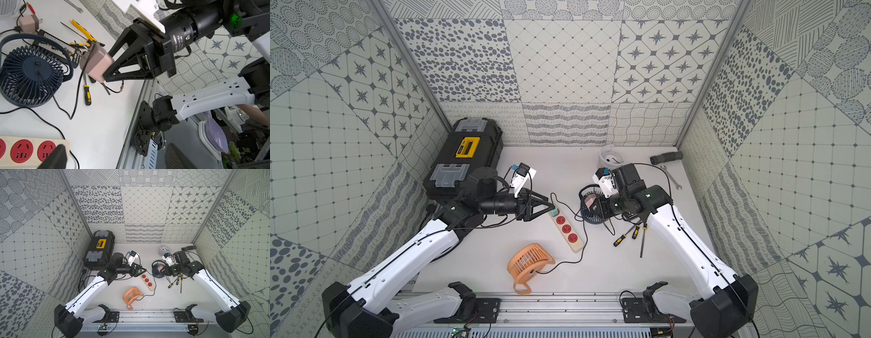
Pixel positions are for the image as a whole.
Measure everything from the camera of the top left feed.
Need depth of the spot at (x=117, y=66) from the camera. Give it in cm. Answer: 23.7 cm from the camera.
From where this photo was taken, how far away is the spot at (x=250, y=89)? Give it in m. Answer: Somewhere near 0.434 m.
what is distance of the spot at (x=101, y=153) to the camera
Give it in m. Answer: Approximately 0.409 m.
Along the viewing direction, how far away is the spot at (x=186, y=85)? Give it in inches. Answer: That's 31.6 in.
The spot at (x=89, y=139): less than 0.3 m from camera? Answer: no
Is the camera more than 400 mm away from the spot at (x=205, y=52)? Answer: yes
